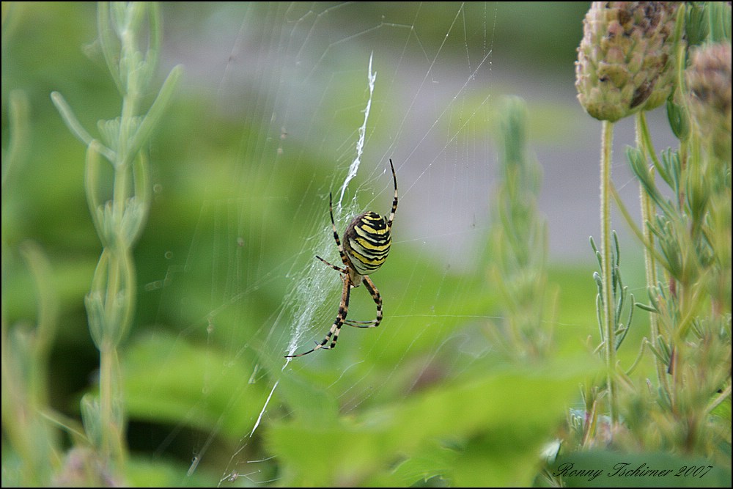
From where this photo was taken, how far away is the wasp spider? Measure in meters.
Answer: 0.214 metres
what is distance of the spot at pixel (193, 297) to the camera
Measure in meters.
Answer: 0.254 metres
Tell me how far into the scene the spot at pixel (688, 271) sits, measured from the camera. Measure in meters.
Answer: 0.121 metres
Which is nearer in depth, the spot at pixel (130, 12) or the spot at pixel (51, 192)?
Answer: the spot at pixel (130, 12)
